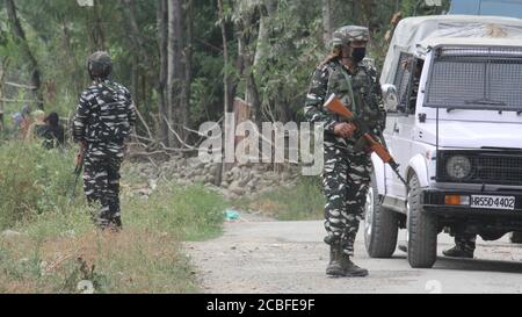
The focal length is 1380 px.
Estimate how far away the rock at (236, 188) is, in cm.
2750.8
